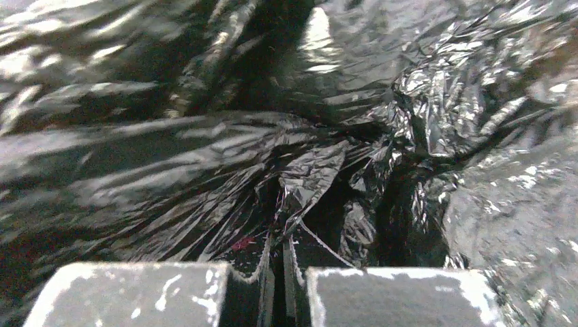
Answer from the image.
The spot at 213,302 has a depth from the camera of 3.1 centimetres.
The camera is separated from the spot at 466,281 by 3.2 centimetres.
From the camera's viewpoint, the farther of the spot at 312,260 and the spot at 362,289 is the spot at 312,260.
From the viewpoint of this photo, the spot at 260,248 is 8.7 centimetres away.
Relative to the camera, the spot at 412,302 sits at a depth of 3.1 centimetres.
The actual distance between the spot at 213,302 and the spot at 260,248 is close to 5.7 centimetres.
